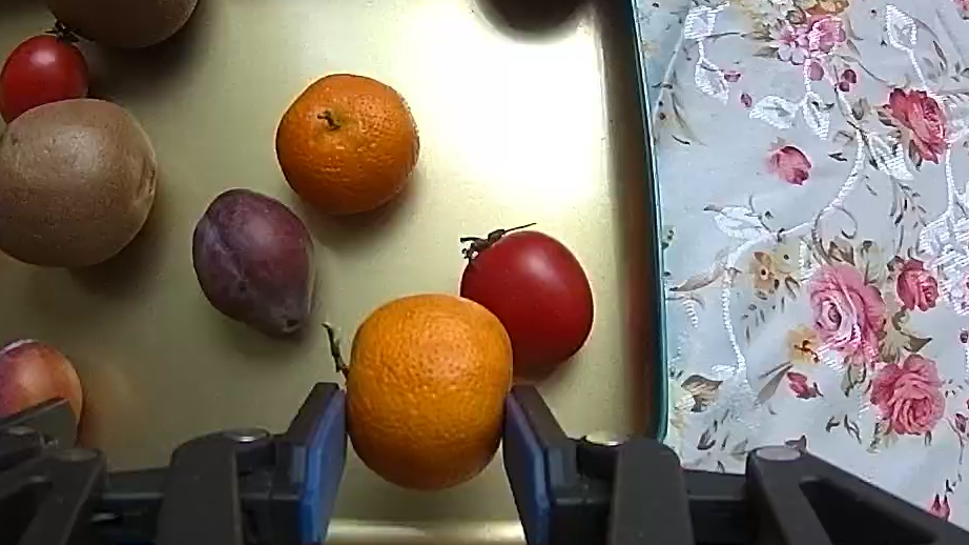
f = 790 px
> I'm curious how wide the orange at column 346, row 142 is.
Approximately 4.0 cm.
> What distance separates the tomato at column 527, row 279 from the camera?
Its depth is about 20.5 cm.
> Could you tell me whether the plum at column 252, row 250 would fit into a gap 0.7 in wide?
no
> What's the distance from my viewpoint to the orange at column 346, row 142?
It's 22.0 cm away.
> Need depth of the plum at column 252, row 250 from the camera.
It's about 21.2 cm away.
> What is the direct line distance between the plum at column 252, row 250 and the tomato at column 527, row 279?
Just about 7.5 cm.
